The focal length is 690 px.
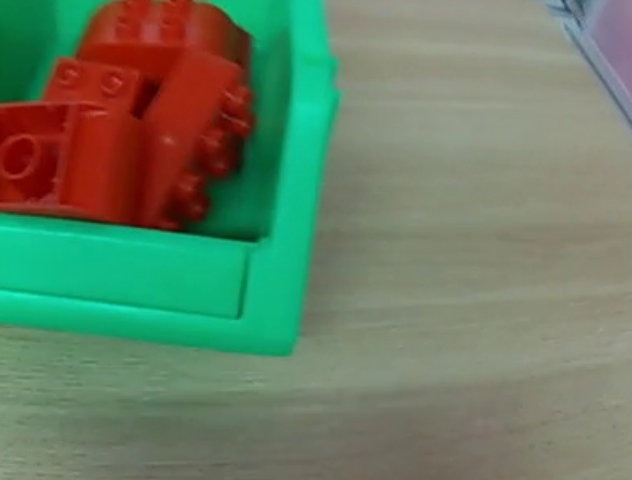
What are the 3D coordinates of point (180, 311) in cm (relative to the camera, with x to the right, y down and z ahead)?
(-3.4, 1.7, 16.6)

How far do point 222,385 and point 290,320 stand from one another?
4.4 centimetres

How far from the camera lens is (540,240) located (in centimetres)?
25.7

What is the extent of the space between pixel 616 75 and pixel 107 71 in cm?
37.6

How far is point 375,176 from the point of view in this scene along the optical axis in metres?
0.264

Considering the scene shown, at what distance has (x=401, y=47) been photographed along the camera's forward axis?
32.6 cm

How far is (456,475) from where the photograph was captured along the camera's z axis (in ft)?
0.618

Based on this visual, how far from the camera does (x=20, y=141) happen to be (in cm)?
16.9

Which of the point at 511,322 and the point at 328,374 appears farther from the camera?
the point at 511,322

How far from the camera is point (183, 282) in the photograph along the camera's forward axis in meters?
0.166

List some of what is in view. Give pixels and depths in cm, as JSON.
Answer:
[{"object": "green bin", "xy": [105, 286], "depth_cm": 16.4}, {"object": "red bricks", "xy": [105, 133], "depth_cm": 17.3}]

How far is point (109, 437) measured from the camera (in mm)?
179

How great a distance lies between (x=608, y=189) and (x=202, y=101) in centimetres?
18.8

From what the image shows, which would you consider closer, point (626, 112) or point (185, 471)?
point (185, 471)

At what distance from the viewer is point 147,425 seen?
18.4 cm

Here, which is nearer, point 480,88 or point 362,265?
point 362,265

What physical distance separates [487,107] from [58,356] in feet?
0.712

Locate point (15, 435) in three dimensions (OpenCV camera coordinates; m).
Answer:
(-0.086, 0.055, 0.173)
